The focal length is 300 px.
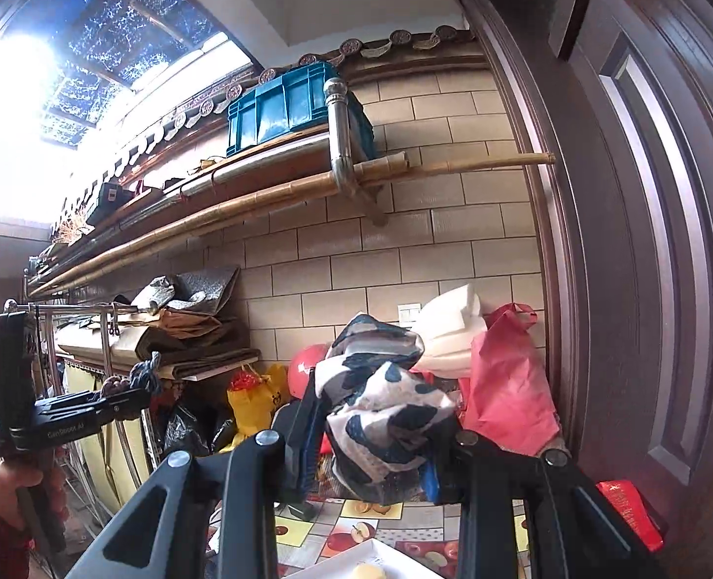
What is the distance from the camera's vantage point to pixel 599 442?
550mm

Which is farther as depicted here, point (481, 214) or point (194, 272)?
point (194, 272)

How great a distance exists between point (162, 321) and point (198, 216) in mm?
367

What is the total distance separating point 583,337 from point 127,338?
4.399 feet

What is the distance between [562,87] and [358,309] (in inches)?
42.65

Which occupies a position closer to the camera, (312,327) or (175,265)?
(312,327)

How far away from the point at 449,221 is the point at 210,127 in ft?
4.375

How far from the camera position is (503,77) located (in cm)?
82.4

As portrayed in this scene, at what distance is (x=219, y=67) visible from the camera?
1.597 meters

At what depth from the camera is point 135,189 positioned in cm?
88.3

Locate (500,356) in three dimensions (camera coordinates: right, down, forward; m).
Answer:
(0.365, 0.168, 0.699)

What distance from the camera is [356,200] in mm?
773

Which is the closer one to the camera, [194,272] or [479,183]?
[479,183]

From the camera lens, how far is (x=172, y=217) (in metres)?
0.953

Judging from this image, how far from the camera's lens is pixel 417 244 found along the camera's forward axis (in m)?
1.103

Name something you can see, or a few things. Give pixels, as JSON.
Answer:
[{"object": "blue-spotted white cloth", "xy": [386, 412]}]

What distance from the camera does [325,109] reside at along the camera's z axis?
0.683m

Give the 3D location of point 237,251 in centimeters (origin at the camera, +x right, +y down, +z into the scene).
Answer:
(-54.6, -17.6, 132.0)
